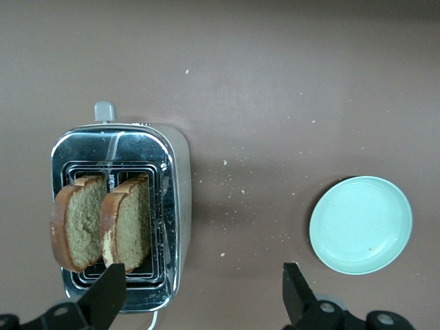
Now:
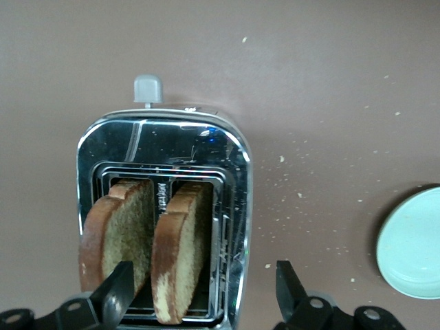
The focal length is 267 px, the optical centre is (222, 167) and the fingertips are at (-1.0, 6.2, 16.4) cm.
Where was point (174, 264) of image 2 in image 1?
[115, 225]
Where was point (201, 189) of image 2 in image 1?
[145, 181]
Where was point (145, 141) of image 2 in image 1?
[98, 145]
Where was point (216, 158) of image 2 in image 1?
[147, 154]
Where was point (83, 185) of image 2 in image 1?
[56, 179]
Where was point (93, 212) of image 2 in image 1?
[60, 192]
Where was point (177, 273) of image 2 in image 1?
[119, 233]
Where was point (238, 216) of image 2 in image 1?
[166, 196]
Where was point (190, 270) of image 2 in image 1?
[136, 239]
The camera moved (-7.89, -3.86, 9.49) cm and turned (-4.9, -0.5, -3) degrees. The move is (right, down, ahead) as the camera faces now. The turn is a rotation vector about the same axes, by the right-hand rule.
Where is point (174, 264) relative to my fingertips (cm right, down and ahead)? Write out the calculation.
In image 1: (115, 225)
Lens distortion: small
With the camera's turn undone = (115, 225) rotated by (4.9, 0.5, 3) degrees = (117, 196)
Shift in y = 196 − 264 = -68 px
Pixels from centre = 196 − 167 = 29 px
Depth = (focal length × move down − pixels from centre × move ahead) / shift = (267 × (-3.86) − 29 × 9.49) / (-68) = (-1030.62 − 275.21) / (-68) = -1305.83 / (-68) = 19.2 cm
Right of the camera = (x − centre x) × depth / focal length = (174 − 222) × 19.2 / 267 = -3.5 cm
Down from the camera = (y − centre y) × depth / focal length = (264 − 167) × 19.2 / 267 = 7.0 cm
Offset = (right, down, depth) − fingertips = (-3.5, 7.0, 19.2) − (-1.0, 6.2, 16.4) = (-2.5, 0.8, 2.8) cm
Between the fingers? no
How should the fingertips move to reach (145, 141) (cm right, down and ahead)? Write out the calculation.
In image 1: (98, 145)
Lens distortion: small
With the camera's turn undone = (98, 145) rotated by (4.9, 0.5, 3) degrees = (101, 115)
Shift in x = 101 − 145 = -44 px
Pixels from centre = 101 − 222 = -121 px
Depth = (focal length × move right − pixels from centre × move ahead) / shift = (267 × (-7.89) − (-121) × 9.49) / (-44) = (-2106.63 − (-1148.29)) / (-44) = -958.34 / (-44) = 21.8 cm
Right of the camera = (x − centre x) × depth / focal length = (145 − 222) × 21.8 / 267 = -6.3 cm
Down from the camera = (y − centre y) × depth / focal length = (141 − 167) × 21.8 / 267 = -2.1 cm
Offset = (right, down, depth) − fingertips = (-6.3, -2.1, 21.8) − (-1.0, 6.2, 16.4) = (-5.3, -8.3, 5.4) cm
Between the fingers? no
